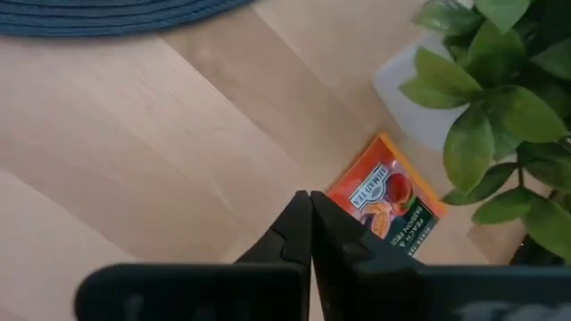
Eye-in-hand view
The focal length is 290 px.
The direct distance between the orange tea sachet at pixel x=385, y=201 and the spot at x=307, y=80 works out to 9.1 cm.
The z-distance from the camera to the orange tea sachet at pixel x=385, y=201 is 18.6 cm.
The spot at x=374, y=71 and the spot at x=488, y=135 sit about 11.2 cm from each other.
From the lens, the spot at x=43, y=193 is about 13.6 cm away.
